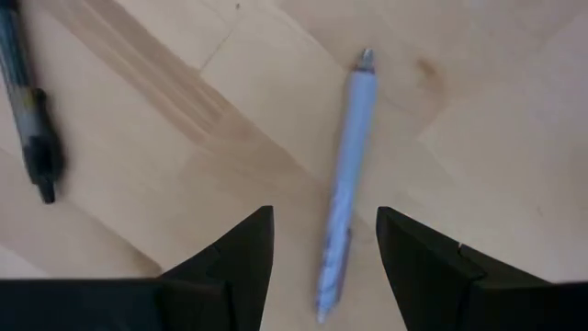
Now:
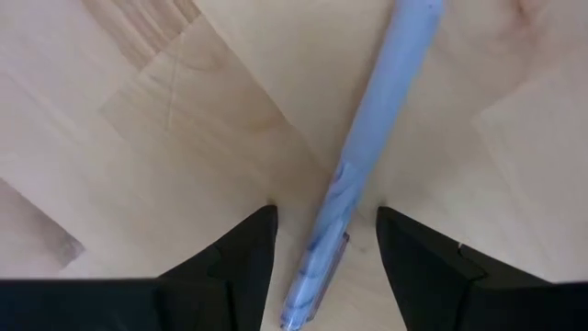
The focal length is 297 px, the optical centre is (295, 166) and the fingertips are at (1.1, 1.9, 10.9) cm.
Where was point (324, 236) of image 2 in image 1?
[334, 235]
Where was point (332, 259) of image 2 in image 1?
[342, 251]
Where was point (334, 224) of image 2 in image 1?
[338, 225]
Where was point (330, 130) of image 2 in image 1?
[325, 162]
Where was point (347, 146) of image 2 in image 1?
[338, 170]
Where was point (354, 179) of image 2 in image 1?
[347, 190]
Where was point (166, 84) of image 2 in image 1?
[216, 151]
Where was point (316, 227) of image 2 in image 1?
[327, 230]
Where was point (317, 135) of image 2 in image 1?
[317, 168]
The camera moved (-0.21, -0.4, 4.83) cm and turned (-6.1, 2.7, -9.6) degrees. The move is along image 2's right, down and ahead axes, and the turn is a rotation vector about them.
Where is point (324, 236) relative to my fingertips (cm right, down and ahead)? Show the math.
Same point in image 1: (334, 235)
Lens distortion: small
With the camera's turn undone = (334, 235) rotated by (6.1, -2.7, 9.6) degrees = (310, 206)
Parallax in y = 206 - 236 = -30 px
Pixels from centre = 206 - 166 = 40 px
Depth = (focal length * move down - pixels from centre * move ahead) / parallax = (297 * (-0.4) - 40 * 4.83) / (-30) = (-118.8 - 193.2) / (-30) = -312 / (-30) = 10.4 cm
Right of the camera = (x - centre x) * depth / focal length = (324 - 295) * 10.4 / 297 = 1.0 cm
Down from the camera = (y - centre y) * depth / focal length = (236 - 166) * 10.4 / 297 = 2.5 cm
From the fingertips = (right, down, depth) - fingertips = (1.0, 2.5, 10.4) - (1.1, 1.9, 10.9) = (-0.1, 0.6, -0.5) cm
Would closing now pinch that exact spot? yes
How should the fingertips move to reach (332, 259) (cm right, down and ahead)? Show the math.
Same point in image 1: (342, 251)
Lens distortion: small
With the camera's turn undone = (342, 251) rotated by (6.1, -2.7, 9.6) degrees = (315, 223)
Parallax in y = 223 - 259 = -36 px
Pixels from centre = 223 - 166 = 57 px
Depth = (focal length * move down - pixels from centre * move ahead) / parallax = (297 * (-0.4) - 57 * 4.83) / (-36) = (-118.8 - 275.31) / (-36) = -394.11 / (-36) = 10.9 cm
Right of the camera = (x - centre x) * depth / focal length = (332 - 295) * 10.9 / 297 = 1.4 cm
Down from the camera = (y - centre y) * depth / focal length = (259 - 166) * 10.9 / 297 = 3.4 cm
From the fingertips = (right, down, depth) - fingertips = (1.4, 3.4, 10.9) - (1.1, 1.9, 10.9) = (0.3, 1.5, 0.0) cm
Would closing now pinch that exact spot? maybe
